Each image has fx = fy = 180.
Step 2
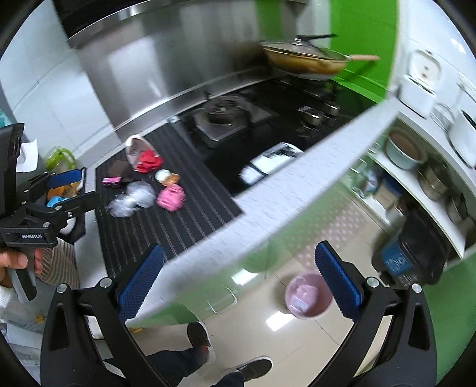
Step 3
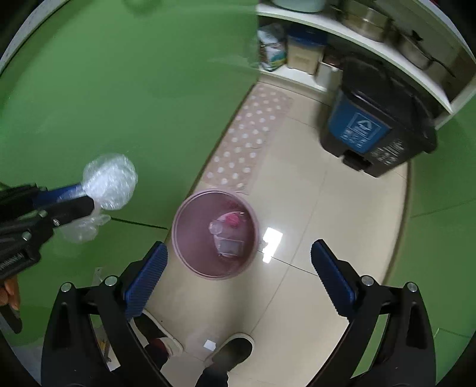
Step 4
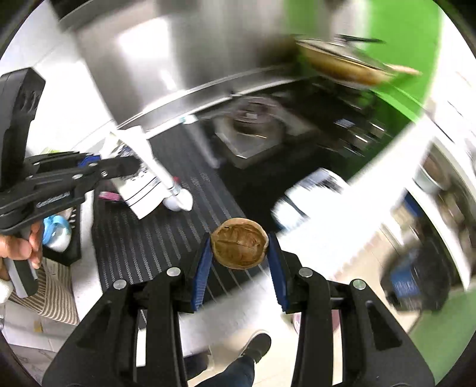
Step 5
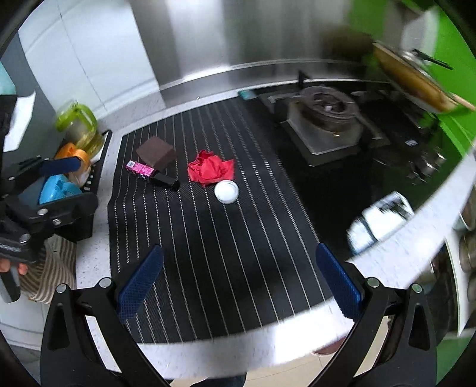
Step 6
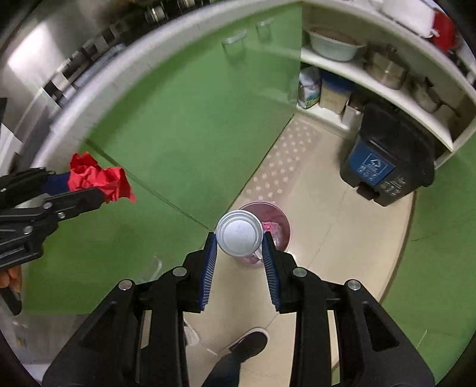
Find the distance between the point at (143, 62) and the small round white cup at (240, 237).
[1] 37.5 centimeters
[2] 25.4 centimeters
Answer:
[2] 25.4 centimeters
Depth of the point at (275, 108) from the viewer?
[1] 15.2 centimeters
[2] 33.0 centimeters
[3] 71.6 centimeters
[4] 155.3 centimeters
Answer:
[3] 71.6 centimeters
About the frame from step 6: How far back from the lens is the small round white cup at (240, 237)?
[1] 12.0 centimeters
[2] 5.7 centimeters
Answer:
[1] 12.0 centimeters
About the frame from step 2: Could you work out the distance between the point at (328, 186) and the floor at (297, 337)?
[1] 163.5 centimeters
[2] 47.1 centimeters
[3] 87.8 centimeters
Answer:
[3] 87.8 centimeters
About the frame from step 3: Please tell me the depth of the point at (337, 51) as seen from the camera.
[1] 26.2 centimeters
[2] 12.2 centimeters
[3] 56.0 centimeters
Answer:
[3] 56.0 centimeters
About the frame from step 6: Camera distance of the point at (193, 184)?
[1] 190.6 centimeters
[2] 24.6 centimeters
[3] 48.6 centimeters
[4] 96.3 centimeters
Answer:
[3] 48.6 centimeters
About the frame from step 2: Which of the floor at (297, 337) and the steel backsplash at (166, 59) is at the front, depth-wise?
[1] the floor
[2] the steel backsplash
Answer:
[2] the steel backsplash
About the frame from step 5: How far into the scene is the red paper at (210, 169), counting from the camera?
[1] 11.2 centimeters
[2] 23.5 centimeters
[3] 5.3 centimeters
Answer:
[2] 23.5 centimeters
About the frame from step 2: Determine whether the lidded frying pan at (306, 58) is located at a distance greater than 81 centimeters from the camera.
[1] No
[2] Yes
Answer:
[1] No
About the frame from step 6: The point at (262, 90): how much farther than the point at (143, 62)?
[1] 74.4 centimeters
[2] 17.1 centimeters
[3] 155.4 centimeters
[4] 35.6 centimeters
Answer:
[4] 35.6 centimeters
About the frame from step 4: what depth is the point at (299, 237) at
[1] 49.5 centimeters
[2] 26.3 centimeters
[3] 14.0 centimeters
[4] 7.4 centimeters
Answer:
[2] 26.3 centimeters
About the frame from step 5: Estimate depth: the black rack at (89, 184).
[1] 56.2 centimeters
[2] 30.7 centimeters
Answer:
[2] 30.7 centimeters
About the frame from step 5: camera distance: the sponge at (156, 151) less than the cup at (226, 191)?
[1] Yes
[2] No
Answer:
[2] No
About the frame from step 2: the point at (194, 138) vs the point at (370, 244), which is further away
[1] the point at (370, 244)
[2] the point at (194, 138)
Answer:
[1] the point at (370, 244)
